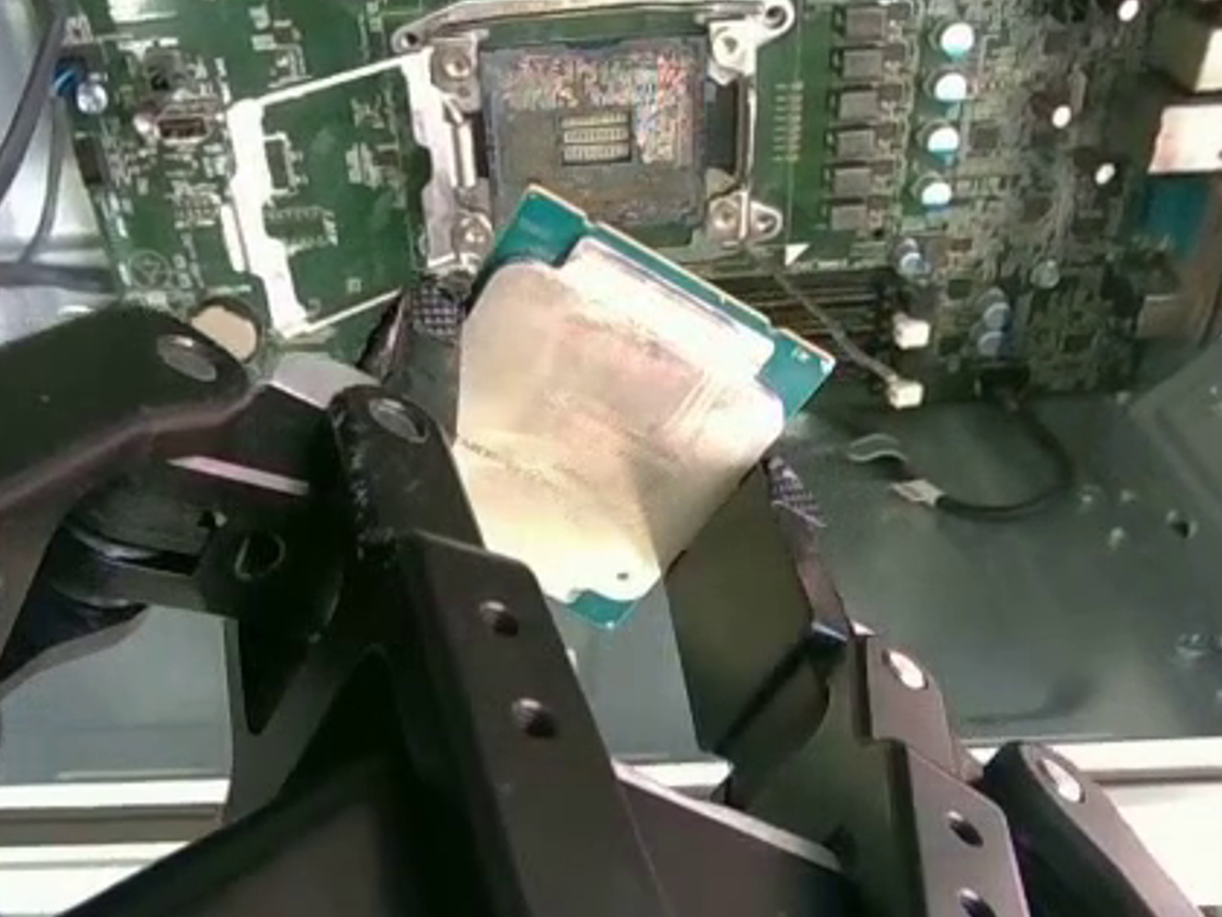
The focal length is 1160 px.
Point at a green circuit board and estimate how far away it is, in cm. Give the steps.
Position in the image: (830, 50)
Edges: (74, 98), (1217, 98)
Size in the image = 1217 − 74 = 1143 px
True size ≈ 29.0 cm
Distance from the camera = focal length × true size ÷ size in the image = 1160 × 29.0 ÷ 1143 = 29.4 cm
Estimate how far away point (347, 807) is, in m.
0.073
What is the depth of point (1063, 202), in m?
0.320
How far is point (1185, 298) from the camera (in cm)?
31.1
